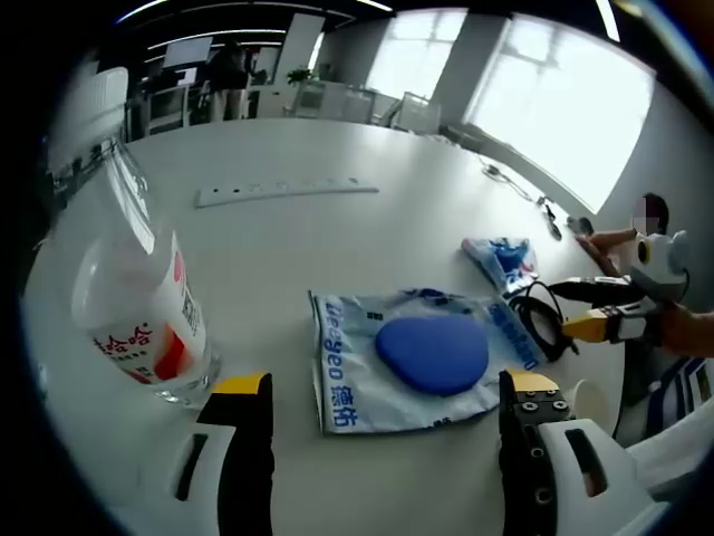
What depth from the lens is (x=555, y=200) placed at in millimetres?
1625

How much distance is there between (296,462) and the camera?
10.5 centimetres

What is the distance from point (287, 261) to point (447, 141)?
207.0 cm

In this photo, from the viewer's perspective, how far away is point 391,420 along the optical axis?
0.14 metres

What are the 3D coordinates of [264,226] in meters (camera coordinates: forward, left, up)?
(0.244, 0.130, 0.056)

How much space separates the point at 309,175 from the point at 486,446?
0.43 metres

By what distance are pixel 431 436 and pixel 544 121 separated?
2.56 metres

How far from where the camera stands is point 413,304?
0.22m

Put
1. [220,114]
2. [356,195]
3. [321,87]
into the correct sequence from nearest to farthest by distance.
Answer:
[356,195] < [321,87] < [220,114]

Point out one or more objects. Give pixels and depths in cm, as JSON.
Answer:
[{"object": "white table", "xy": [335, 235], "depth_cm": 26.8}, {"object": "blue disc", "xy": [432, 354], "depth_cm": 17.8}]

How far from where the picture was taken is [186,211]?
222 mm

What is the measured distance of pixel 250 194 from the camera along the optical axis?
0.28 meters

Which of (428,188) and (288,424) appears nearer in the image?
(288,424)

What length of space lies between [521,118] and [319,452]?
8.798 ft

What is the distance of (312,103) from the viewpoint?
1562 mm

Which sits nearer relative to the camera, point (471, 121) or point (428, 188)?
point (428, 188)

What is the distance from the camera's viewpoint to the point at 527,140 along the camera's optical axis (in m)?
1.70

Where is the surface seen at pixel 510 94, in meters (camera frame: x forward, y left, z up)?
(1.617, -1.350, 1.855)
